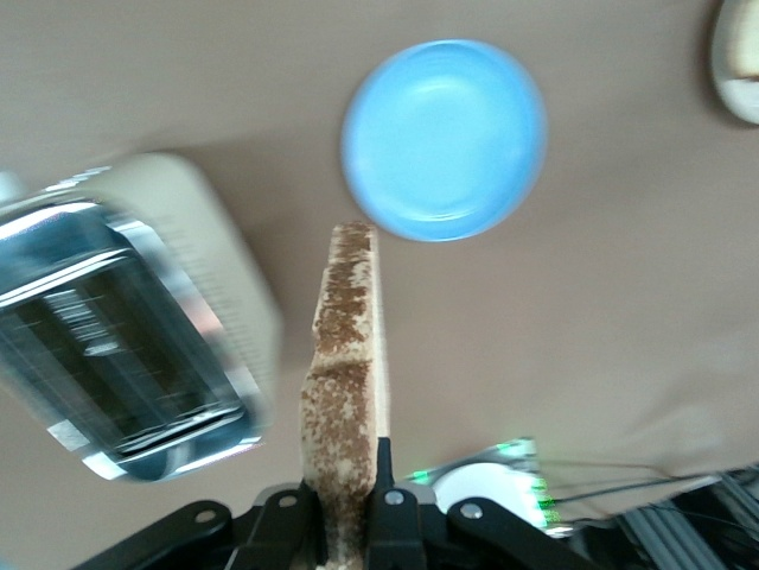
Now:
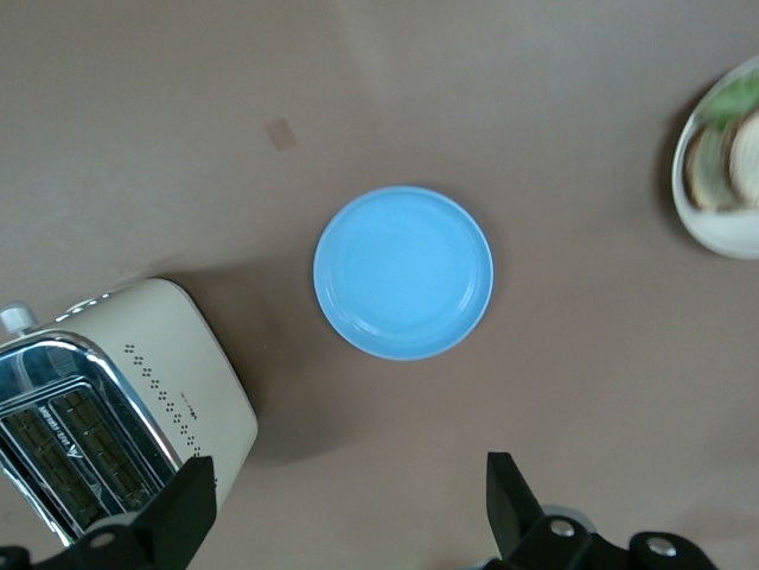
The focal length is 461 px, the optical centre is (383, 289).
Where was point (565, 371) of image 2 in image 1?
[590, 251]
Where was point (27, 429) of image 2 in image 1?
[36, 326]
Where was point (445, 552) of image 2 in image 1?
[461, 441]
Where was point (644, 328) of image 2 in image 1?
[666, 205]
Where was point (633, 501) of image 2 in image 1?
[634, 375]
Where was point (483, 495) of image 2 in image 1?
[502, 382]
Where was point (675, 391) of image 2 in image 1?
[683, 267]
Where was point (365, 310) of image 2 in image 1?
[402, 189]
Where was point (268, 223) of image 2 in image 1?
[292, 84]
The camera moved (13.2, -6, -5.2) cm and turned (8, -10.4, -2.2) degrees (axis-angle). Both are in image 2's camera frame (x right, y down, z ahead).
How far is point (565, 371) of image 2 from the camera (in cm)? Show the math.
In image 1: (590, 251)
Lens distortion: small
With the camera's turn undone = (590, 251) rotated by (-8, 10.4, 2.2) degrees = (701, 326)
Shift in x = 701 − 565 = 136 px
Pixels from centre = 701 − 383 = 318 px
Depth = (focal length × move right − pixels from centre × move ahead) ÷ shift = (461 × 13.2 − 318 × (-5.2)) ÷ 136 = (6085.2 − (-1653.6)) ÷ 136 = 7738.8 ÷ 136 = 56.9 cm
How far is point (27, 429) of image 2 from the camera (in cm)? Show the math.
In image 1: (36, 326)
Lens distortion: small
With the camera's turn undone = (36, 326) rotated by (-8, 10.4, 2.2) degrees = (146, 374)
Shift in x = 146 − 27 = 119 px
Pixels from centre = 146 − 383 = -237 px
Depth = (focal length × move right − pixels from centre × move ahead) ÷ shift = (461 × 13.2 − (-237) × (-5.2)) ÷ 119 = (6085.2 − 1232.4) ÷ 119 = 4852.8 ÷ 119 = 40.8 cm
